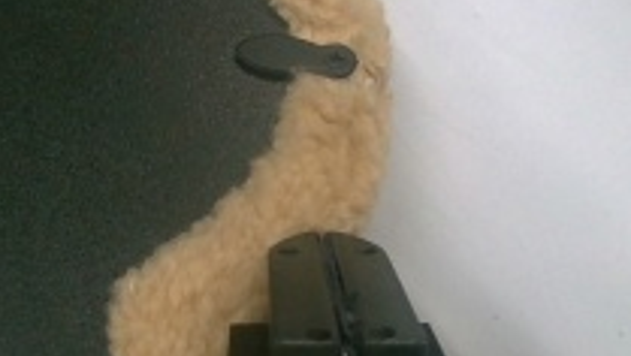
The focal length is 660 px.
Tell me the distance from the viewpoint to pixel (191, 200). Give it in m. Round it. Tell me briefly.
Around 0.11m.
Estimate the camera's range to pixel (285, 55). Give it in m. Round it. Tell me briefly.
Looks like 0.13m.
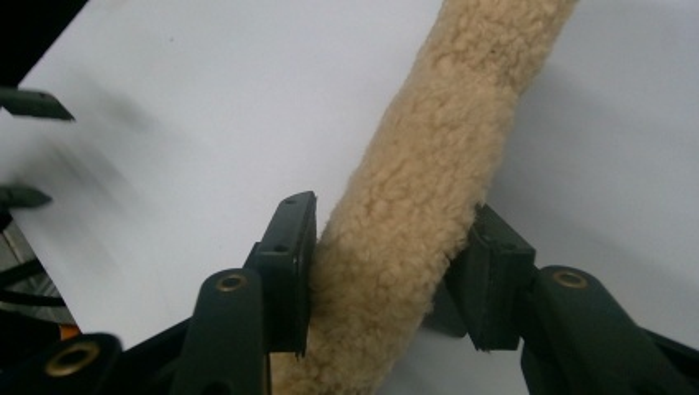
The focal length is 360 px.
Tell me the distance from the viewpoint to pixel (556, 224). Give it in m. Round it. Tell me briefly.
Around 0.18m.
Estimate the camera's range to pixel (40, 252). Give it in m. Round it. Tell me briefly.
Looks like 0.30m.
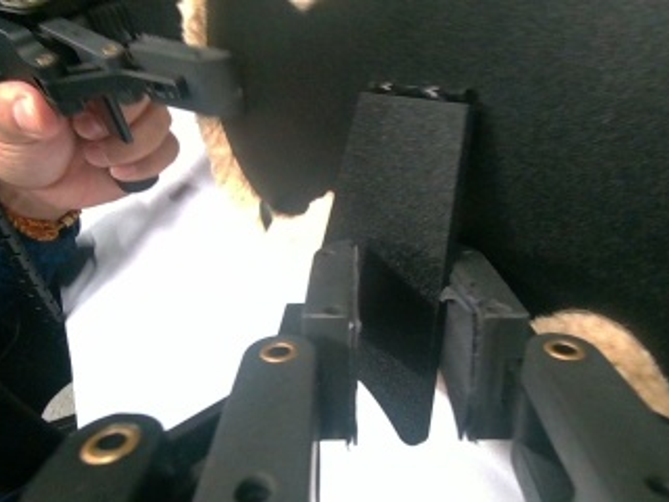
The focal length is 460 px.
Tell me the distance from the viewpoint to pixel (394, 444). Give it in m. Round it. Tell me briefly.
Around 0.13m.
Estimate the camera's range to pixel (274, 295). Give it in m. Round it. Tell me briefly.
Looks like 0.20m.
